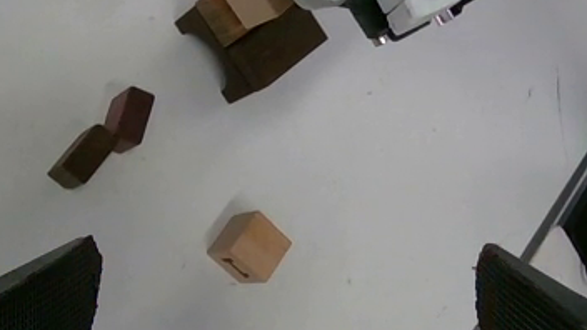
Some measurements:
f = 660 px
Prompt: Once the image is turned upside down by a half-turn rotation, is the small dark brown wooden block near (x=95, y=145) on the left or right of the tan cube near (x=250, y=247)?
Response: right

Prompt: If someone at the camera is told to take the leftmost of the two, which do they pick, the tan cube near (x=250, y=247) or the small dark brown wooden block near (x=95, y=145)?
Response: the small dark brown wooden block

